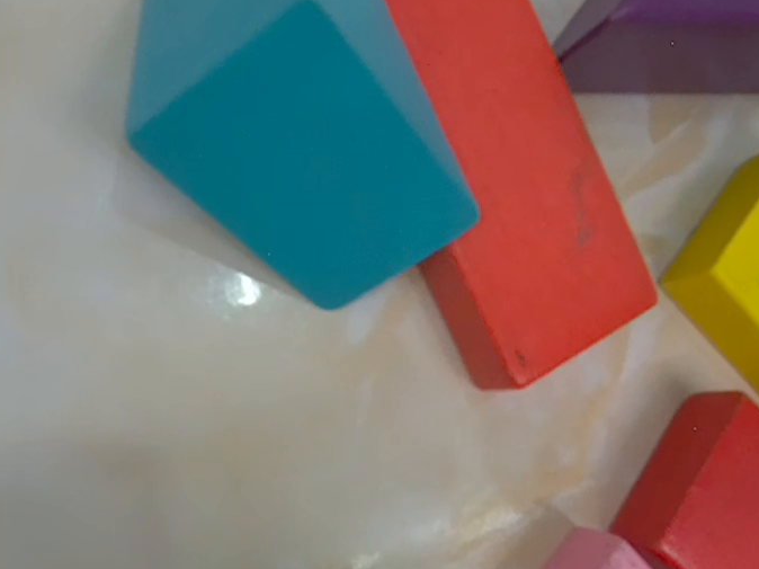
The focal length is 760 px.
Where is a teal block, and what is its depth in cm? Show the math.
Location: (284, 115)
Edges: (134, 147), (395, 28)
Apparent size = sqrt((395 - 134)**2 + (147 - 28)**2) = 287 px
Real size ~ 3.5 cm
Distance from the camera = focal length * real size / apparent size = 760 * 3.5 / 287 = 9.3 cm
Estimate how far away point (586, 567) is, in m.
0.119
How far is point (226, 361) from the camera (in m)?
0.116
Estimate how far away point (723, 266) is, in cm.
12.2
